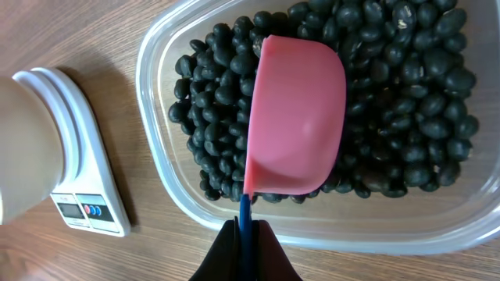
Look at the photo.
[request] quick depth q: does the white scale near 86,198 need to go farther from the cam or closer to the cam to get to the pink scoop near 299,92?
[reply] closer
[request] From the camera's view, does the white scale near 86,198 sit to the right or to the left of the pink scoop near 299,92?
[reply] left
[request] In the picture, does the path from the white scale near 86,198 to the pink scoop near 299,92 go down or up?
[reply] up
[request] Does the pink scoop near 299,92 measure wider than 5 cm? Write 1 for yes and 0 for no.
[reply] 0
